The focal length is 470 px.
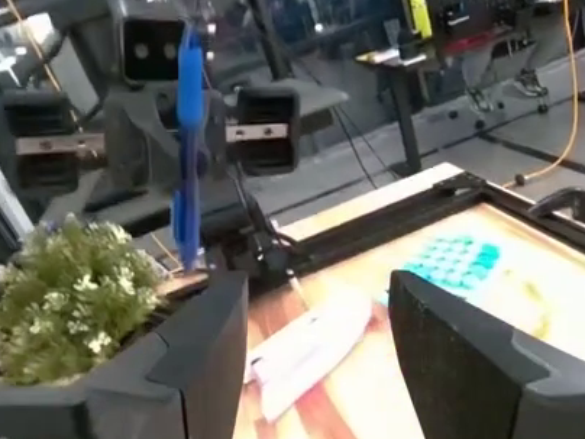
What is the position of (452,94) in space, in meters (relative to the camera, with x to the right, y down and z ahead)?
(1.235, -0.964, 3.614)

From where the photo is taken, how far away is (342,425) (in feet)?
1.396

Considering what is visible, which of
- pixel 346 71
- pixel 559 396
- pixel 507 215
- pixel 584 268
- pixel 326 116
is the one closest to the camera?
pixel 559 396

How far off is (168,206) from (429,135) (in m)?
2.843

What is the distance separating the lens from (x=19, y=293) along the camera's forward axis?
46.3 cm

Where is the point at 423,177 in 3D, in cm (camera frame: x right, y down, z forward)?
(22.8, -7.4, 82.2)

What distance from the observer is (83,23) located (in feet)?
1.039

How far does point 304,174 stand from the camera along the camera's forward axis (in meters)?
3.472

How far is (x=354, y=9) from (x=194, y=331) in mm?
3717

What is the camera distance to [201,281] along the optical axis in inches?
27.70

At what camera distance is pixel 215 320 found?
7.6 centimetres

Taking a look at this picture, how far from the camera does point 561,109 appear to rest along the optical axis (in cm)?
312.4

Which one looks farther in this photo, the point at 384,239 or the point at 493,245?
the point at 384,239

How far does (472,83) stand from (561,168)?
1058 mm

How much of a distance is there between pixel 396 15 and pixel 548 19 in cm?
142.7

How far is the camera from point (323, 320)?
0.513 metres

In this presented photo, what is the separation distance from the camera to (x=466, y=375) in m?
0.072

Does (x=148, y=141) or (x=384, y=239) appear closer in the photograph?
(x=148, y=141)

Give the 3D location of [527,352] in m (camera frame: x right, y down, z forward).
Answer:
(0.034, 0.019, 0.068)

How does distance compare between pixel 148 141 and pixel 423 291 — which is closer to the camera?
pixel 423 291

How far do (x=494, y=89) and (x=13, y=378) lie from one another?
3.526 meters

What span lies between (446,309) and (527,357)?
18mm

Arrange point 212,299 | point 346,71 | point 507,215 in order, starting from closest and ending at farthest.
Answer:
point 212,299
point 507,215
point 346,71
